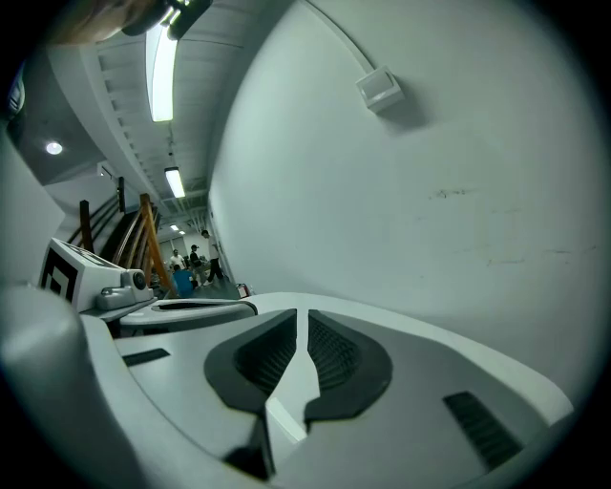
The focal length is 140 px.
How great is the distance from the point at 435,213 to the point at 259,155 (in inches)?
31.96

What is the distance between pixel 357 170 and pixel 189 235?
209.16 inches

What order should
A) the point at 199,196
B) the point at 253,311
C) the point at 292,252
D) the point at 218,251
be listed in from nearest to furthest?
the point at 253,311 < the point at 292,252 < the point at 199,196 < the point at 218,251

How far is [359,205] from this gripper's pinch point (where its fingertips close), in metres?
0.356

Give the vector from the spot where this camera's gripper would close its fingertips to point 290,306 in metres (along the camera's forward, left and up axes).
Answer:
(0.474, 0.046, -0.224)

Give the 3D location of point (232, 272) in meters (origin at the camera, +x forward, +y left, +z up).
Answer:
(2.732, 1.431, -0.650)

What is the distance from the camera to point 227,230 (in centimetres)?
186.9

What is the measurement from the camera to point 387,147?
27.8cm

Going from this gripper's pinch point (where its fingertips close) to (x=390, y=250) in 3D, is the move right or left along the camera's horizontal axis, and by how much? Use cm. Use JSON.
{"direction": "right", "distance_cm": 23.8}

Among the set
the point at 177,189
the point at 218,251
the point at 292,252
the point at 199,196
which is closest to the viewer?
the point at 292,252

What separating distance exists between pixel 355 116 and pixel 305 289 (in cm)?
73.8

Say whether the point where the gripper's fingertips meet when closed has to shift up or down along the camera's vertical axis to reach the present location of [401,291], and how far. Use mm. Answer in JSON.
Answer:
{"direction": "down", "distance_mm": 90}

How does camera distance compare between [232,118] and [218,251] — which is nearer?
[232,118]

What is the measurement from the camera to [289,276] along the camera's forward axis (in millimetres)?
817

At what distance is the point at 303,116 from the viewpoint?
16.55 inches

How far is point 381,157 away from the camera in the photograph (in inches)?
11.68

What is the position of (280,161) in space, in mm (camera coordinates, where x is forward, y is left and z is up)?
(589, 101, 347)

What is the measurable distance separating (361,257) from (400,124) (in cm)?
36.6

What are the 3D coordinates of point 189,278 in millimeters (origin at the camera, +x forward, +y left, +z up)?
(3530, 3316, -1105)

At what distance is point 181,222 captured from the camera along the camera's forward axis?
11.874 feet

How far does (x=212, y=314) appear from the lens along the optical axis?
86 millimetres

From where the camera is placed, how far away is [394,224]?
0.324 meters

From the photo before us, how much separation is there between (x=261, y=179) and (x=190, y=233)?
4.762 meters

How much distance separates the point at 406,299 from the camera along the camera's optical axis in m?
0.340

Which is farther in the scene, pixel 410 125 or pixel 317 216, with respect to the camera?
pixel 317 216

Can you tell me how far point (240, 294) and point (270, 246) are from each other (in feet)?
4.342

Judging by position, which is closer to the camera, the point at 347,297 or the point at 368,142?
the point at 368,142
